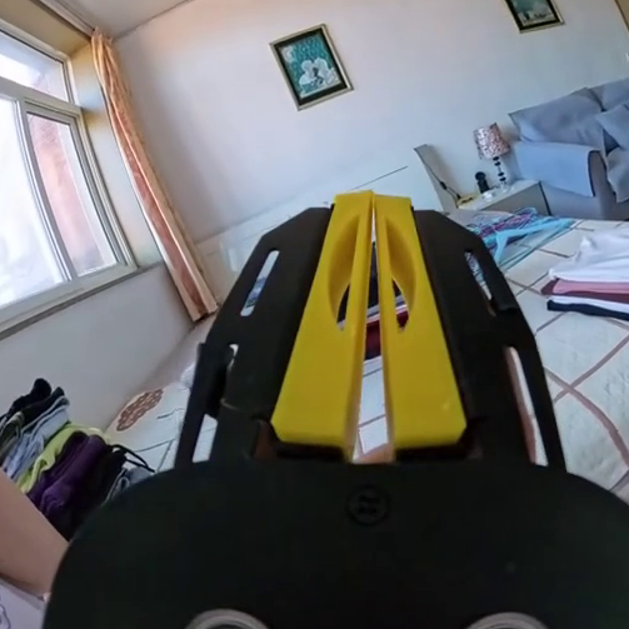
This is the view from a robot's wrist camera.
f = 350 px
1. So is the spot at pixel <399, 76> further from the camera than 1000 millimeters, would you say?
yep
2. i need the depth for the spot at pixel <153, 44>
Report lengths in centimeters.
183.7 centimeters
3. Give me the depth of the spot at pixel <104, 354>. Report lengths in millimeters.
1300 millimeters
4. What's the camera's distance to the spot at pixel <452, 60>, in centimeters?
178.2 centimeters
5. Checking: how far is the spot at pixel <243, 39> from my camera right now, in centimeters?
181.6 centimeters
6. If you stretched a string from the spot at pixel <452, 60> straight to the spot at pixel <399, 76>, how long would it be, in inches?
15.7 inches
